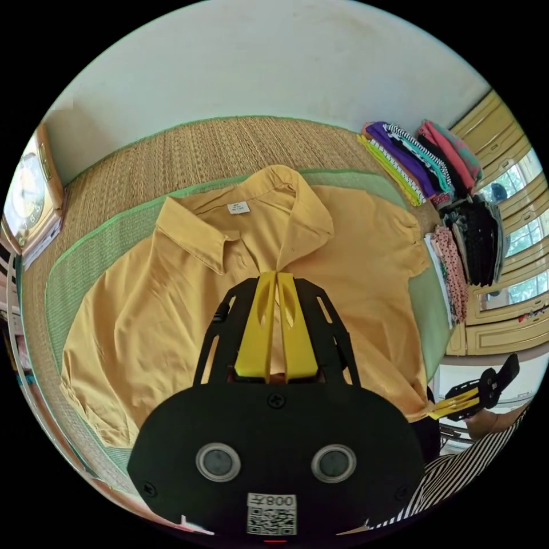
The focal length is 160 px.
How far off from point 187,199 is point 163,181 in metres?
0.07

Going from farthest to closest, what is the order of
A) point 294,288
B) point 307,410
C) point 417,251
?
point 417,251 > point 294,288 > point 307,410

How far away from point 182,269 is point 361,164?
0.50 metres

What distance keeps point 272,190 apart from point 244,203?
5.0 centimetres

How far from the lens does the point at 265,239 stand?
0.719 feet

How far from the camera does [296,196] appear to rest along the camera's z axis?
0.742 feet

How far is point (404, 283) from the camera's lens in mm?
270

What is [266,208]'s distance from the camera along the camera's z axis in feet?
0.75

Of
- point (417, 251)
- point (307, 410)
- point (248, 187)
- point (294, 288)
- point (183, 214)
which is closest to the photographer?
point (307, 410)

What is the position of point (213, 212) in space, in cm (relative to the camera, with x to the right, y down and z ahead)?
(-9.1, -9.6, 20.9)

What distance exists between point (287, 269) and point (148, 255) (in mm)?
188

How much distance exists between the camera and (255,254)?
21.2 centimetres

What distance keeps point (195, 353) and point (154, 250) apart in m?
0.14

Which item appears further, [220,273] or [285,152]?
[285,152]

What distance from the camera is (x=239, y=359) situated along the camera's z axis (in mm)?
65

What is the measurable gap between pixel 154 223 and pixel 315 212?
239 mm

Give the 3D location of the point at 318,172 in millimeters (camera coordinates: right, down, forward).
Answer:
(88, -219, 283)

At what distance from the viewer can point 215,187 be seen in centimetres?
22.1

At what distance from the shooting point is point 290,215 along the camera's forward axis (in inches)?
9.05

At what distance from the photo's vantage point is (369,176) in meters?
0.34

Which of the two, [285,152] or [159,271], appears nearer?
[159,271]

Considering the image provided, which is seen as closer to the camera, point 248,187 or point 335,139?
point 248,187

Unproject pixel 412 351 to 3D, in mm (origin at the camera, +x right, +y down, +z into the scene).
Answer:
(280, 148, 239)
